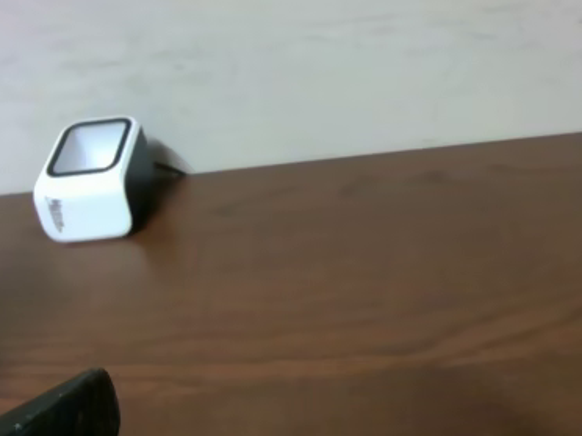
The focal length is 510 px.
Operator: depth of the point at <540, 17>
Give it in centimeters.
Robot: Around 51 cm.
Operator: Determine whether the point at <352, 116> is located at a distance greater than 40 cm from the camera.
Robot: Yep.
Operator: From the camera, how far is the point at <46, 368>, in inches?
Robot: Around 15 in.
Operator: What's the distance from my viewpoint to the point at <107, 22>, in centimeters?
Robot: Around 55 cm.
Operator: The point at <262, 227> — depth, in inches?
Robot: Around 19 in.
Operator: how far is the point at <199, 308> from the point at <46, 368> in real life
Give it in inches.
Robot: Around 4 in.
